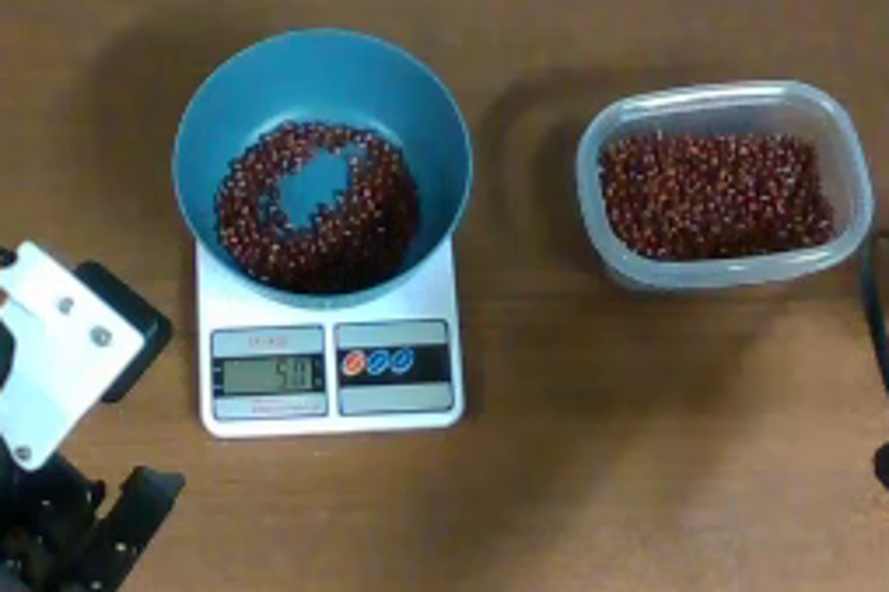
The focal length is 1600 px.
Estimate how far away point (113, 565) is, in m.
0.63
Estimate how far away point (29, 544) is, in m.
0.62
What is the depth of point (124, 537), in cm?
62.5
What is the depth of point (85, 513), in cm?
60.7
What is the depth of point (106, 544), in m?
0.63
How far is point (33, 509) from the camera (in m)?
0.61
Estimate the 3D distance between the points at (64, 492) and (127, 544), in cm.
3.5
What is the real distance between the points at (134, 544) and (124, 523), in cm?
1.0
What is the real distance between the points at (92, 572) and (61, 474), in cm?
4.9
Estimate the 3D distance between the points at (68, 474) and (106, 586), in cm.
5.4
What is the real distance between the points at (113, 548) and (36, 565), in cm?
3.0
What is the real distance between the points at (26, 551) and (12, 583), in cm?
1.5
